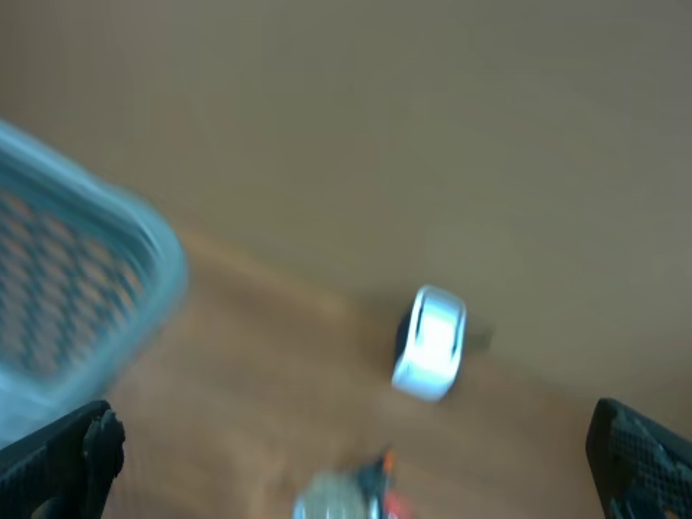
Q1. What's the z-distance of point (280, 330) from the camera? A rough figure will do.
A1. ~27 in

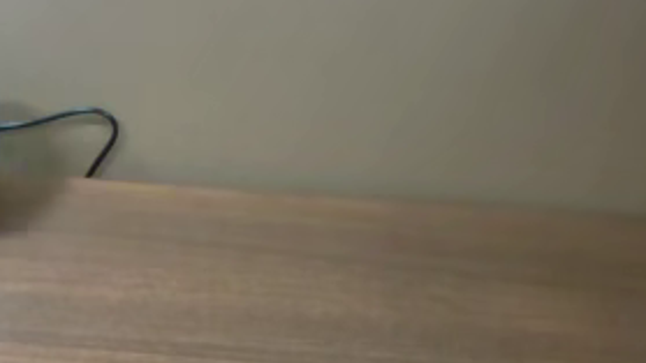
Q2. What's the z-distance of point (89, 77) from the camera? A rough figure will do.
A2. ~24 in

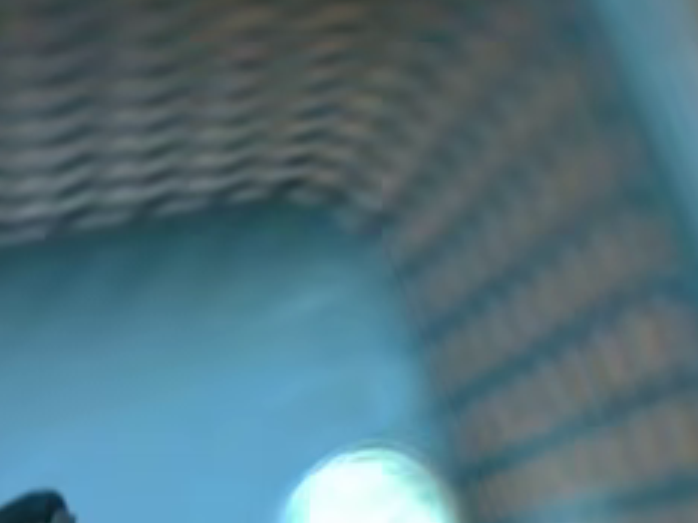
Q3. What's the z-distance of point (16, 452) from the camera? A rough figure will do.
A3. ~18 in

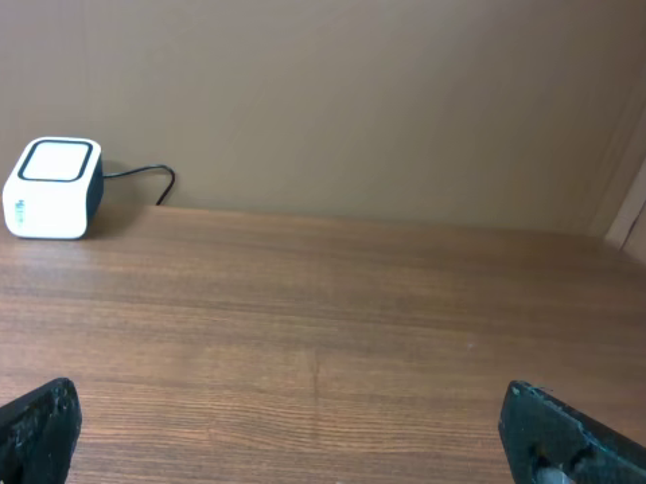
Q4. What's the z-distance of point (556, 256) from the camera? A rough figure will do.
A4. ~25 in

